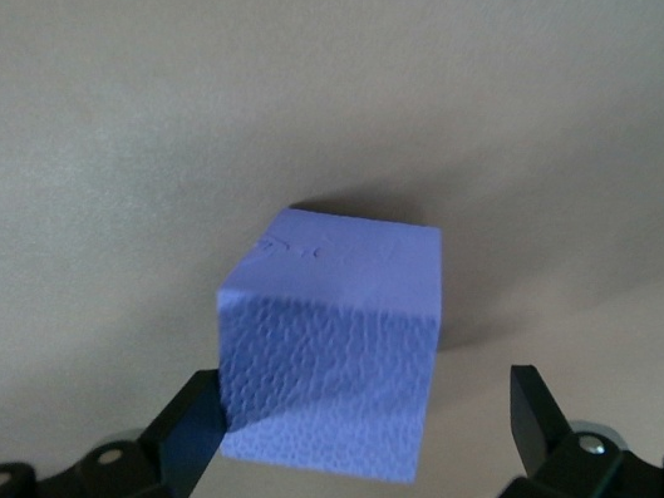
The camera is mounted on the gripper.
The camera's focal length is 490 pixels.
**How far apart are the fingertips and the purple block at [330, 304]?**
Roughly 1.9in.

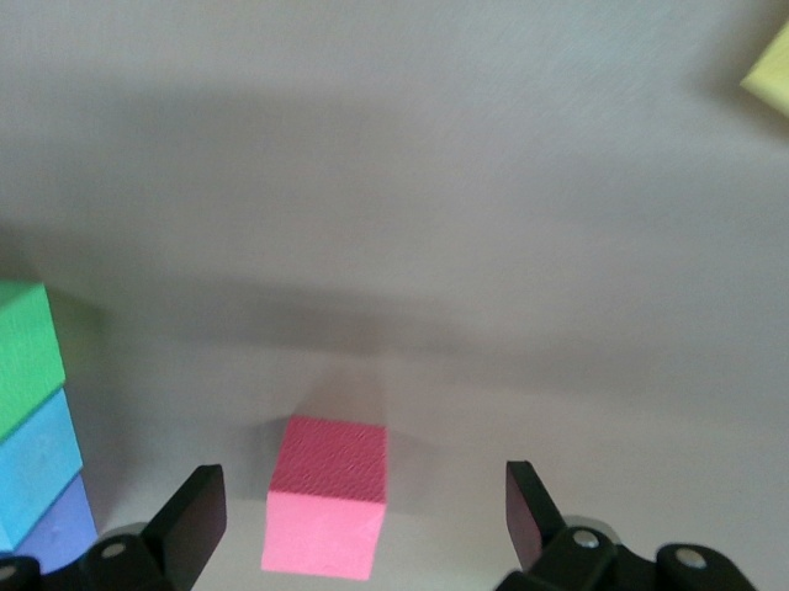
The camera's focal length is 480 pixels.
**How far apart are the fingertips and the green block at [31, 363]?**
Roughly 7.8in.

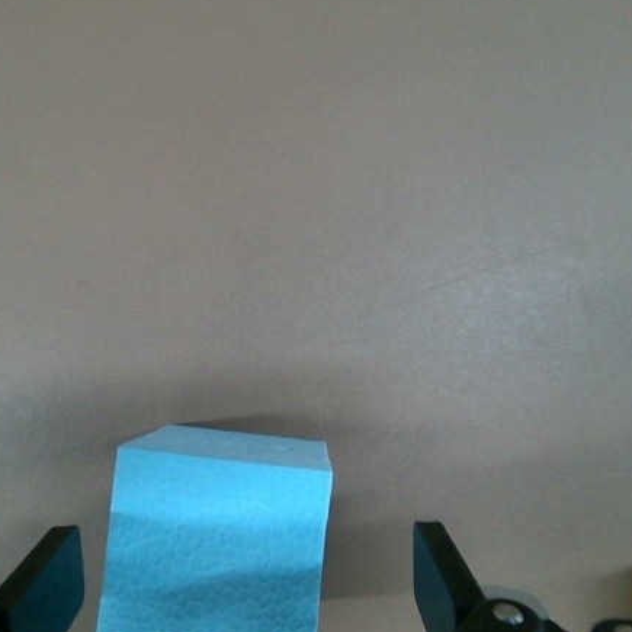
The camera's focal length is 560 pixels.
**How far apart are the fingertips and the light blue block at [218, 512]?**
Roughly 0.7in.

